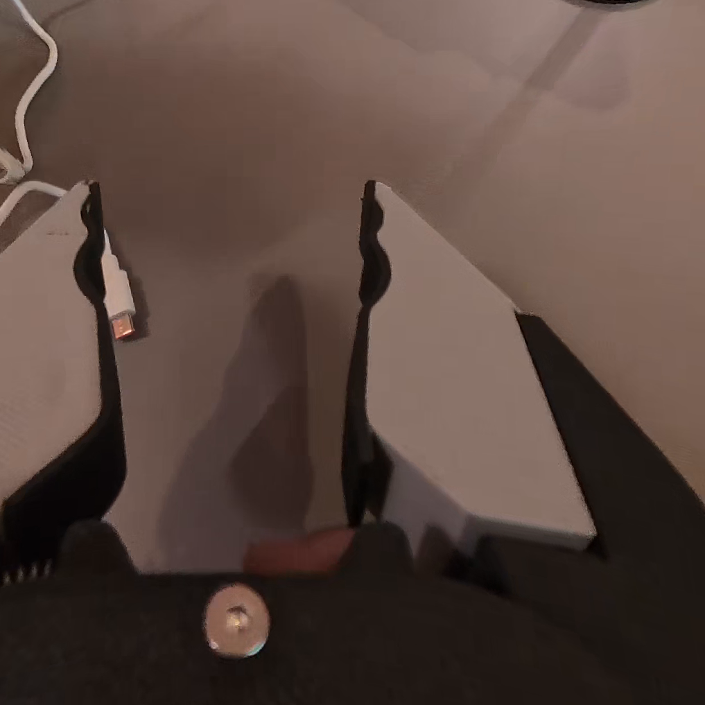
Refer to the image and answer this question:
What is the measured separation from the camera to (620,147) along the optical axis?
0.23m

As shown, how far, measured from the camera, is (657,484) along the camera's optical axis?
3.13 inches

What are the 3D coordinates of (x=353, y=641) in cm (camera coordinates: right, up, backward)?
(-0.1, -2.4, -5.6)

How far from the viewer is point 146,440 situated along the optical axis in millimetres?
175

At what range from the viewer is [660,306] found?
208 millimetres

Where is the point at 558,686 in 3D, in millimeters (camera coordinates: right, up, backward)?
(15, -26, -57)

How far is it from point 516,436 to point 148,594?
0.160ft

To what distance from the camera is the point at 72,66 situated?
0.21 metres

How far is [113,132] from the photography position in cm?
20.6

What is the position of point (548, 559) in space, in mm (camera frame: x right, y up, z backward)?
(19, -20, -70)

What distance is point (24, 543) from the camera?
63mm

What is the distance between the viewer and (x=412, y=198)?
212 mm

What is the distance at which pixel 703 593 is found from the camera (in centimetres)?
7.1
